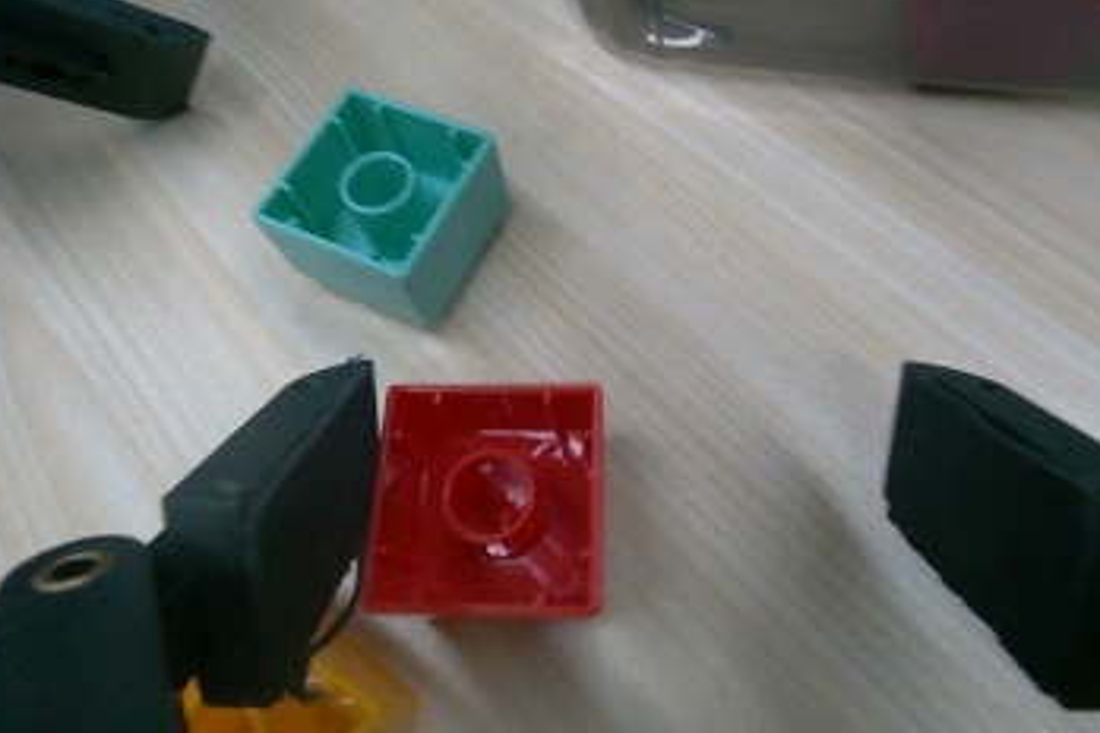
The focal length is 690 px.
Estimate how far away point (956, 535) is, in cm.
7.6
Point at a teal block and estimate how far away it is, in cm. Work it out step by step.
Location: (380, 210)
Edge pixels: (303, 148), (482, 255)
Apparent span = √((482 − 303)² + (255 − 148)²) = 209 px
Physical span ≈ 3.7 cm
Depth = focal length × physical span / apparent span = 690 × 3.7 / 209 = 12.2 cm
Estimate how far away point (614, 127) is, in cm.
14.8
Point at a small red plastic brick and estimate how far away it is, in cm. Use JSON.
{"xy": [485, 551], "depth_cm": 9.7}
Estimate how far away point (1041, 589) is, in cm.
6.3
